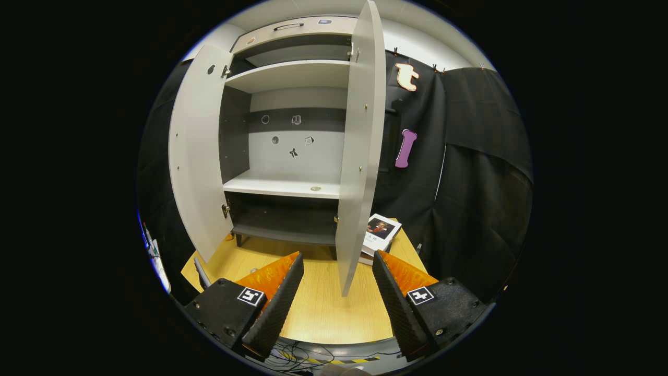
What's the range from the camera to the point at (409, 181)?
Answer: approx. 108.5 cm
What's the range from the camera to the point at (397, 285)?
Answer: approx. 8.5 cm
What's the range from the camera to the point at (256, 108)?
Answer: approx. 53.6 cm
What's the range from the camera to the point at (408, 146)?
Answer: approx. 96.5 cm
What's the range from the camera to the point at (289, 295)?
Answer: approx. 9.6 cm
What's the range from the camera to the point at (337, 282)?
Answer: approx. 51.4 cm
